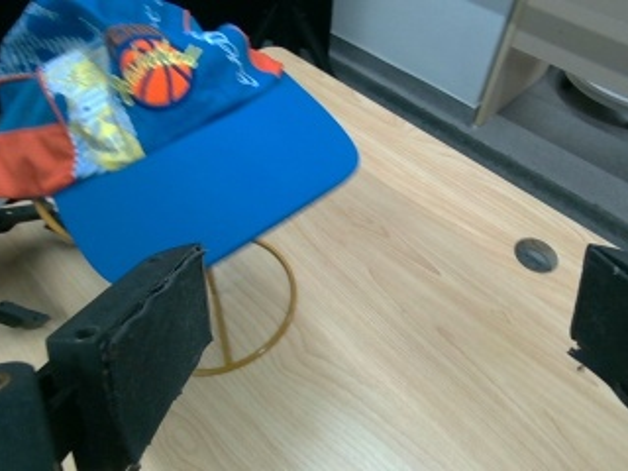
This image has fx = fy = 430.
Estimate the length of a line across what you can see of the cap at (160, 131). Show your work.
Physical span ≈ 14.0 cm
Opposite edges: (82, 250), (230, 26)
Span in pixels = √((230 - 82)² + (250 - 26)²) = 268 px
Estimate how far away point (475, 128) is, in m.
1.634
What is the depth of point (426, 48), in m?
1.585
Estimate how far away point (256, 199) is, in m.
0.185
